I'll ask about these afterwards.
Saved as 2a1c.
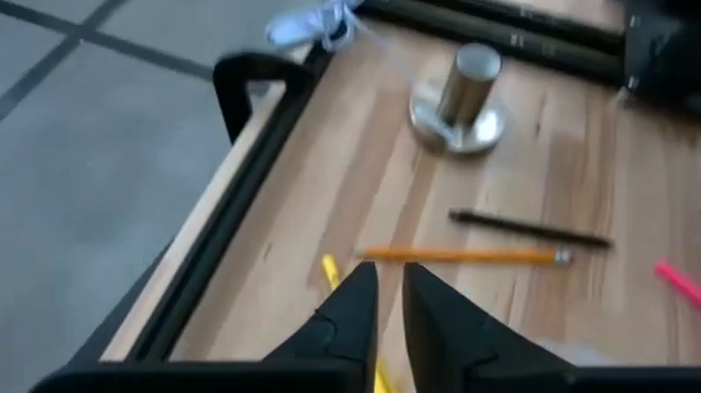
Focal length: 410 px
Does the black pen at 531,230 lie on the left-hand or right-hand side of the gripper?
Right.
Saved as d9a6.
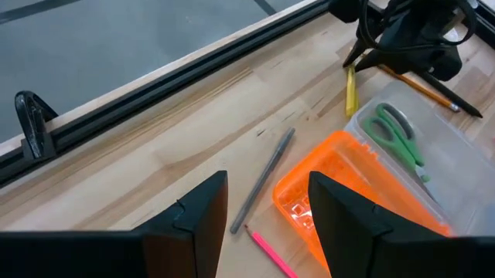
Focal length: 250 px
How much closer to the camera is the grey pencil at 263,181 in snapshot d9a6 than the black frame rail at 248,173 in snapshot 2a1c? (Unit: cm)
6.1 cm.
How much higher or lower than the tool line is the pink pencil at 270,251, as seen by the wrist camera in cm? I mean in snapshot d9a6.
Down: 14.7 cm.
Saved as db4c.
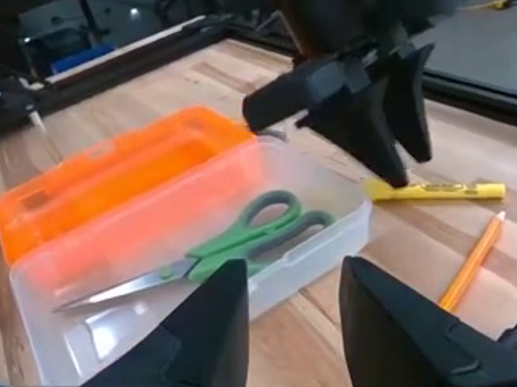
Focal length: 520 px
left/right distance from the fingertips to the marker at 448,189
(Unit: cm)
Right: 13.2 cm.
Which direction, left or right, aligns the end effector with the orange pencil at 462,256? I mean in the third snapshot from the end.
Right.
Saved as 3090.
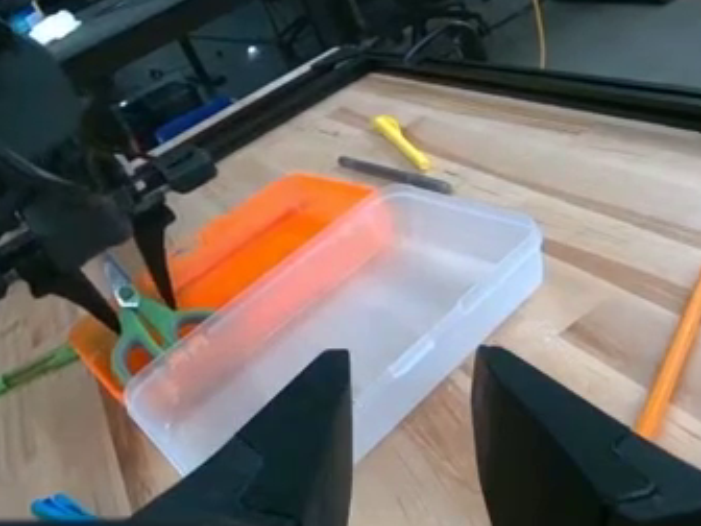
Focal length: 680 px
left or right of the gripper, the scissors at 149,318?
Left.
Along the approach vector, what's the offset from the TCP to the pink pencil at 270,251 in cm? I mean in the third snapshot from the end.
11.5 cm.
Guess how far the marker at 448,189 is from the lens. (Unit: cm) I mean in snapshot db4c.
35.7 cm.
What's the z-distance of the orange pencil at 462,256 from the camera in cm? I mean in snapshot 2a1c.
34.5 cm.
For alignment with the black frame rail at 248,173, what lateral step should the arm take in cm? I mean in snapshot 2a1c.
Left: 10.8 cm.
